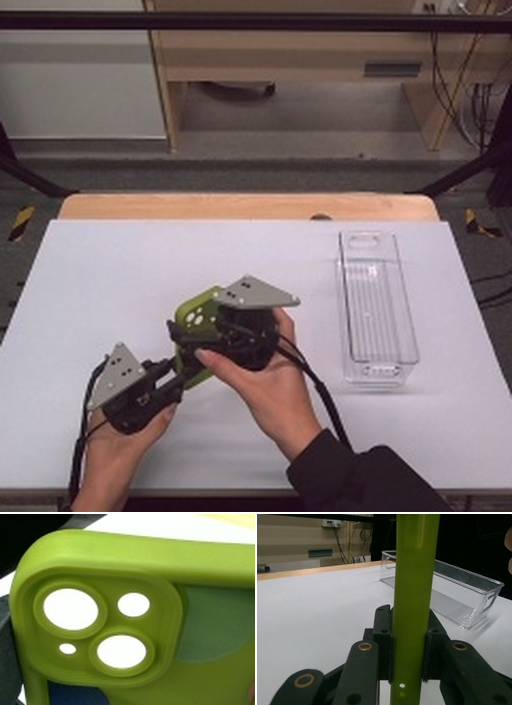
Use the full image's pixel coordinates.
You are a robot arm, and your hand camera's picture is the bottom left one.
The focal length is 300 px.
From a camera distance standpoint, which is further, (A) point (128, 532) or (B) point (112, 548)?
(A) point (128, 532)

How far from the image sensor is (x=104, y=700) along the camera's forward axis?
89mm

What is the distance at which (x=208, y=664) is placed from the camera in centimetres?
8.2

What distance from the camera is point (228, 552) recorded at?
7.2cm

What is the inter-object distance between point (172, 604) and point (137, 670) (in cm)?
2.0

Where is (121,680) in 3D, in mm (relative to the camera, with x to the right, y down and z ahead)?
(-2, 19, 81)

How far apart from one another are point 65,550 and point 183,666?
4.4cm

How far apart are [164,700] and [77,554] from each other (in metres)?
0.049

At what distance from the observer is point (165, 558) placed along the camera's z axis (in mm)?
69

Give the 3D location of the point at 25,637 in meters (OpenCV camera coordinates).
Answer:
(-0.026, 0.007, 0.076)

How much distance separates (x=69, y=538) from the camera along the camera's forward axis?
0.072 metres

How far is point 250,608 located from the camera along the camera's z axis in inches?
2.92

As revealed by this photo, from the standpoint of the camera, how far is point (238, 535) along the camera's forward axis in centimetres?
42.4

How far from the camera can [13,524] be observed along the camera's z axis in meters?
1.192

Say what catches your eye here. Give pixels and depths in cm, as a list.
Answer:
- case [167,621]: 7.4 cm

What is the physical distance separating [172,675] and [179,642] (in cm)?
1.1
